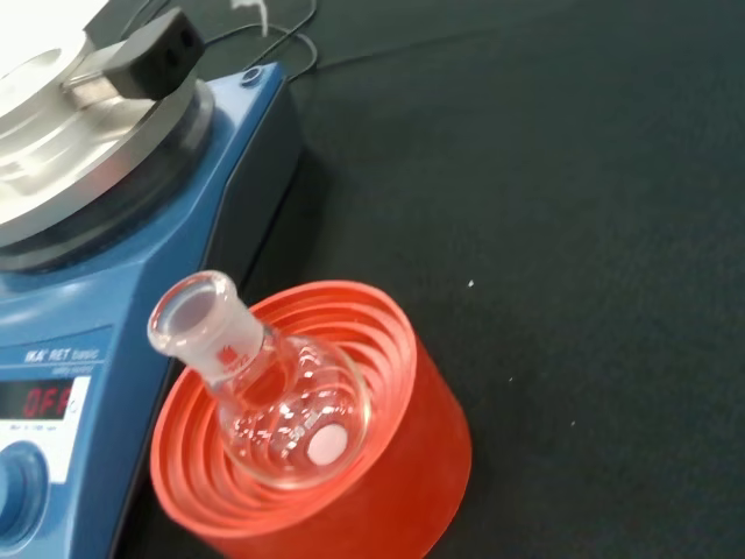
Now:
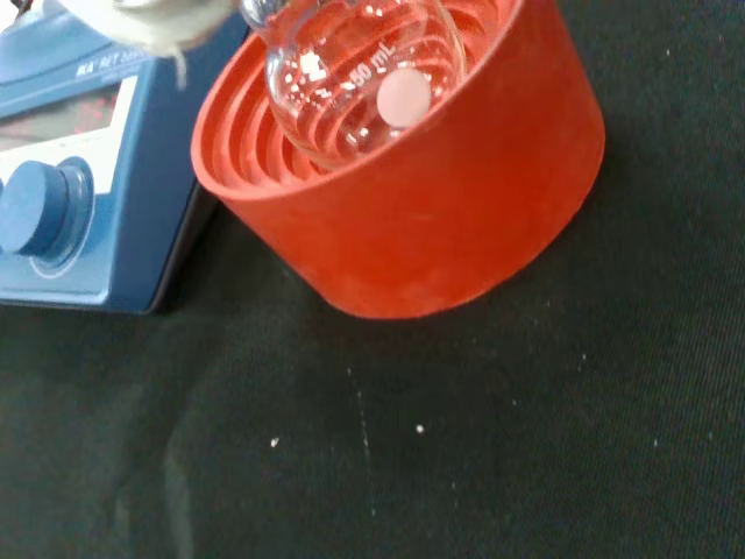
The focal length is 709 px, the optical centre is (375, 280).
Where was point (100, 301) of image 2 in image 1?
out of view
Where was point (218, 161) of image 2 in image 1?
[174, 480]
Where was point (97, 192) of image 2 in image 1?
[52, 480]
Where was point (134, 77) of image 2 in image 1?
[87, 377]
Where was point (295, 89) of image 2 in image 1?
[243, 433]
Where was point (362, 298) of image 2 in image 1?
out of view
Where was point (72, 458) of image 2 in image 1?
out of view
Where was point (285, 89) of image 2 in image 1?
[235, 433]
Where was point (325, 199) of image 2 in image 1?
[273, 540]
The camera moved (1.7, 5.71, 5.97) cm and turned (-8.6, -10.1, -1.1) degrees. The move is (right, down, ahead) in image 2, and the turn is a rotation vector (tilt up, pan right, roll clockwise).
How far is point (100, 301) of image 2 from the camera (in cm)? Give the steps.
Same point in image 1: out of view, so can't triangulate
Depth by eye ~ 21.4 cm
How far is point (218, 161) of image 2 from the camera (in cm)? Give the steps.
Same point in image 1: (174, 480)
Lens distortion: small
With the camera's turn undone = (174, 480) rotated by (8.6, 10.1, 1.1) degrees = (305, 362)
Disparity in y = 362 - 161 = 201 px
Pixels from centre = 362 - 280 = 82 px
Depth = (focal length * move down - pixels from centre * move ahead) / disparity = (709 * 5.71 - 82 * 5.97) / 201 = (4048.39 - 489.54) / 201 = 3558.85 / 201 = 17.7 cm
